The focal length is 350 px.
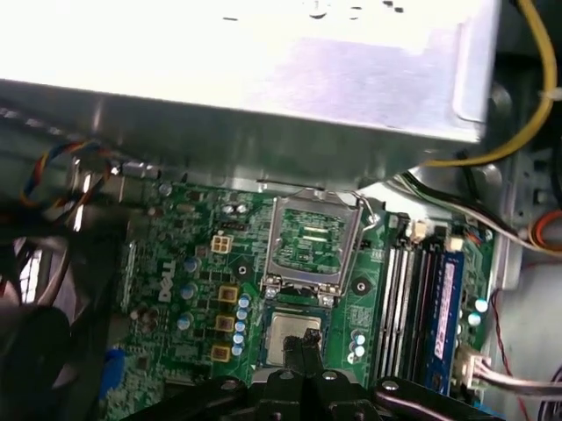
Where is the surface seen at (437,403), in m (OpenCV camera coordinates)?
(0.044, 0.052, 0.095)

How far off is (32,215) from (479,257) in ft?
0.796

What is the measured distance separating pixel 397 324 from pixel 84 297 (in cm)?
17.4

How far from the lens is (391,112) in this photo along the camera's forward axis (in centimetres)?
7.8

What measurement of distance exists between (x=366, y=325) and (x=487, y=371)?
0.068 m

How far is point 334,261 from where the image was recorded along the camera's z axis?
0.219 m

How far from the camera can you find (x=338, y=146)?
0.102 meters

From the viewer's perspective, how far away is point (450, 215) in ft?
0.730

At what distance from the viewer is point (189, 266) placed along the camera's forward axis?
21.1 cm

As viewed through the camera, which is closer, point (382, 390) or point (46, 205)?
point (382, 390)

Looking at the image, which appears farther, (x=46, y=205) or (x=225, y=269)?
(x=225, y=269)

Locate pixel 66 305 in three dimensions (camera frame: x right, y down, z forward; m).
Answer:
(-0.093, 0.039, 0.150)

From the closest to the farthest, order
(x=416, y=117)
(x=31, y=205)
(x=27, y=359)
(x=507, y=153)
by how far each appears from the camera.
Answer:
(x=416, y=117)
(x=27, y=359)
(x=31, y=205)
(x=507, y=153)

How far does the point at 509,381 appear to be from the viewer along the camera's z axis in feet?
0.591

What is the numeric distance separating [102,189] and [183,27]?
0.138 m

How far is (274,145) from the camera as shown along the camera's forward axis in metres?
0.114

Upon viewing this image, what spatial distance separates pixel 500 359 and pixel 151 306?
22.5 centimetres

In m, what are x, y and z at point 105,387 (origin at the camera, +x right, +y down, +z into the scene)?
(-0.103, 0.102, 0.205)

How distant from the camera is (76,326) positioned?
15.7cm

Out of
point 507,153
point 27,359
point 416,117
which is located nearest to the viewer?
point 416,117

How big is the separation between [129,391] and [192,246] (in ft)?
0.331

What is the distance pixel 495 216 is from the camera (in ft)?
0.685

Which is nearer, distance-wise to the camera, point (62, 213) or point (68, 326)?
point (68, 326)
